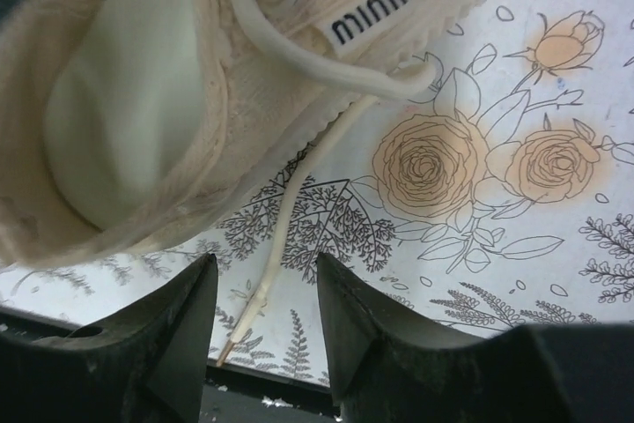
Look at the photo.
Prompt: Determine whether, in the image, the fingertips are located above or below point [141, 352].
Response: The fingertips appear above point [141, 352] in the image.

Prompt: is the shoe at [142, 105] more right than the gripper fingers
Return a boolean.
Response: False

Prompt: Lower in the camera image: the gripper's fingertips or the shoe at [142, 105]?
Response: The gripper's fingertips are lower in the camera image.

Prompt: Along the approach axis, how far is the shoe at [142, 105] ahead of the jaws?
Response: I'd say 1.7cm.

